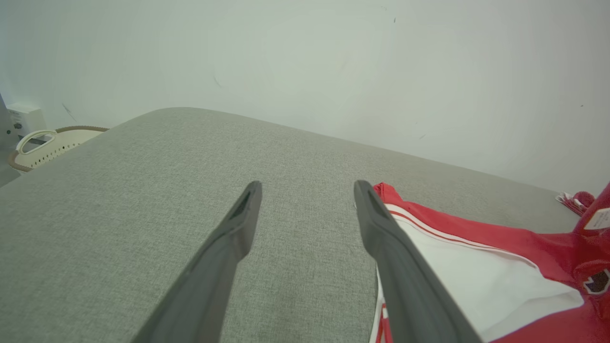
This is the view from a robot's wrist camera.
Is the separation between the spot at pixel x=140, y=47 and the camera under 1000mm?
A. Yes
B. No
A
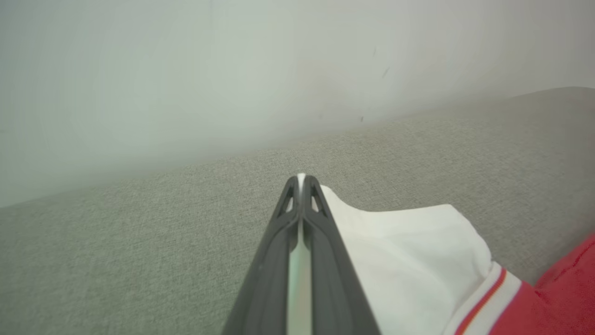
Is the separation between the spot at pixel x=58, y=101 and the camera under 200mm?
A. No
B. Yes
A
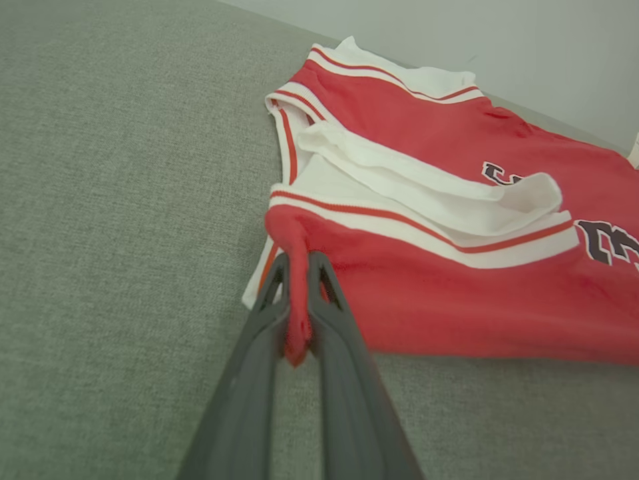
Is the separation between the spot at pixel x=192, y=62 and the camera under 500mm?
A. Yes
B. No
A
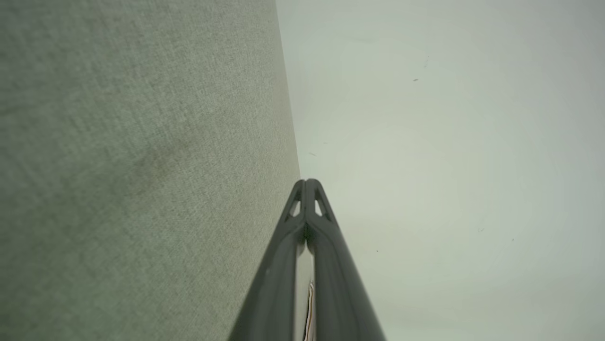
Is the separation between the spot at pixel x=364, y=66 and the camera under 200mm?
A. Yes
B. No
B
